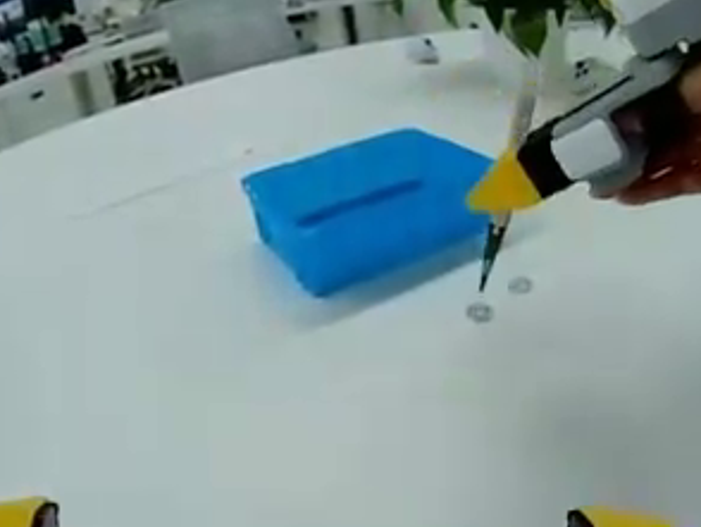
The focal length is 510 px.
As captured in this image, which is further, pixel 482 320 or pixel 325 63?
pixel 325 63

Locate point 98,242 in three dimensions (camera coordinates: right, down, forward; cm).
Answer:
(-24.6, -2.1, 44.9)

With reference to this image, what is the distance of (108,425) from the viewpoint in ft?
0.84

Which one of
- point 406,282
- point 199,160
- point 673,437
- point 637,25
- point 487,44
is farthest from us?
point 487,44

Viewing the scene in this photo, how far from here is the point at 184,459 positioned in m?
0.24

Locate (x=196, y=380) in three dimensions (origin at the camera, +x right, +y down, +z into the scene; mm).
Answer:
(-91, 70, 284)

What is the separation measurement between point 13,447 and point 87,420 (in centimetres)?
5.5

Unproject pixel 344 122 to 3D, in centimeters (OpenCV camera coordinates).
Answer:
(-0.6, -18.5, 64.5)

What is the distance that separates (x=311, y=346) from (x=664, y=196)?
222 millimetres

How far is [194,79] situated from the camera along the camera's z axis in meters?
1.55

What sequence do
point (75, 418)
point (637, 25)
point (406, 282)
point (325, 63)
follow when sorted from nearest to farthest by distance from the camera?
point (637, 25)
point (75, 418)
point (406, 282)
point (325, 63)

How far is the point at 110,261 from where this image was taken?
1.366 ft

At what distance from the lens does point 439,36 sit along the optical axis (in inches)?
45.48

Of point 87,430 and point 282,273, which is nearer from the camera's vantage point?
point 87,430

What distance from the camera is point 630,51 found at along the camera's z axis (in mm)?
958

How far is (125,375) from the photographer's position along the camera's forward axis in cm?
29.1

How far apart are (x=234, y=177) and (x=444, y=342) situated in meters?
0.33

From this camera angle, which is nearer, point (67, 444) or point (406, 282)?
point (67, 444)

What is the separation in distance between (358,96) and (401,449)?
627mm

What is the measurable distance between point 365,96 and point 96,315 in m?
0.55

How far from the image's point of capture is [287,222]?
1.058 feet

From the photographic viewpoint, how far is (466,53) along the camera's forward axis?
96.9 cm

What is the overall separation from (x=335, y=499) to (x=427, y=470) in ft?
0.15
